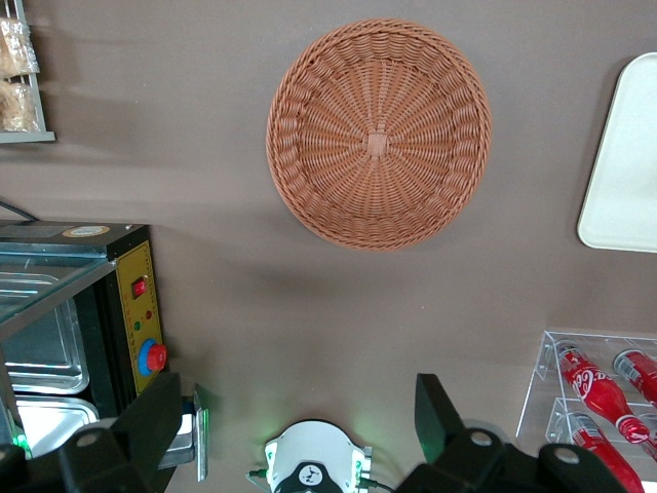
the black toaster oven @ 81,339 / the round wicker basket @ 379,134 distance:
515 mm
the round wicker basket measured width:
291 mm
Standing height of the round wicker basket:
50 mm
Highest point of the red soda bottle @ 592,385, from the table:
185 mm
